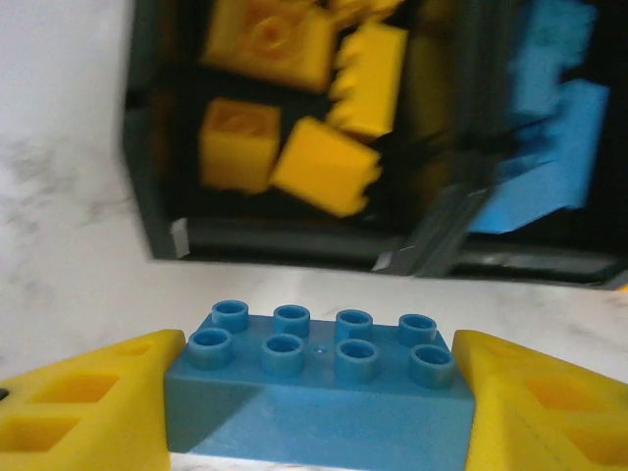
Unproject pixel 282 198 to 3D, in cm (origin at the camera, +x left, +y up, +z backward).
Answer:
(1.6, 1.8, -19.9)

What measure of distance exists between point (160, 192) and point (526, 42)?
19.6cm

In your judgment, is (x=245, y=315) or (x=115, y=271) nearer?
(x=245, y=315)

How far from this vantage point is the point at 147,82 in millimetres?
119

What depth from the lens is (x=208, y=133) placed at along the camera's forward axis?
166mm

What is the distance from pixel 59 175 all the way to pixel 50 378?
0.150 m

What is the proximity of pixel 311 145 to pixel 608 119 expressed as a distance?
0.519 feet

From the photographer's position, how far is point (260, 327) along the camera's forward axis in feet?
0.329

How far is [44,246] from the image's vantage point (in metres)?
0.188

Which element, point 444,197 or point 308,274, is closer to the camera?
point 444,197

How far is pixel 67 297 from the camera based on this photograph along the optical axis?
0.190 m

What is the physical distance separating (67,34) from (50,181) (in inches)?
2.83

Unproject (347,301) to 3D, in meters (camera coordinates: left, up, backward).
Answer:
(-0.020, -0.038, -0.214)

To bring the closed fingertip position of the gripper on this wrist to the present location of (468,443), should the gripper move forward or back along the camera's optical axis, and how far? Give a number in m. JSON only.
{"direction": "back", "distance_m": 0.019}

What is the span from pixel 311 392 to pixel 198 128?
0.152m

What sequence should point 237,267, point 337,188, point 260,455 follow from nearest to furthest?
point 260,455
point 337,188
point 237,267

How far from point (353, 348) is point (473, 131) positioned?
93 mm

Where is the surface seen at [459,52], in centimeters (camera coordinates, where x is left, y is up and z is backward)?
(-5.2, 6.5, -13.6)

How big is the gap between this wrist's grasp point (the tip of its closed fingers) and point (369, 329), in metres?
0.015

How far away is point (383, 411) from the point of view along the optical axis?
0.077m

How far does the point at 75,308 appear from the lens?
19.1 cm

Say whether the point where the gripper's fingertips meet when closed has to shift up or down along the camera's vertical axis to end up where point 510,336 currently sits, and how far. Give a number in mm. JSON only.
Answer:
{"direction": "down", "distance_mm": 32}

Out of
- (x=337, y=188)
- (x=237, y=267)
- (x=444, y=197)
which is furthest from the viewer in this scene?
(x=237, y=267)

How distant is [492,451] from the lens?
0.239ft

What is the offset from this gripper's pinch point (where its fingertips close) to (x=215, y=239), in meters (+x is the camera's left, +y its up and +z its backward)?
(0.042, 0.027, -0.069)

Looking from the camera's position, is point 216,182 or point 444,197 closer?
point 444,197

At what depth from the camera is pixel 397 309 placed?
21.9 cm
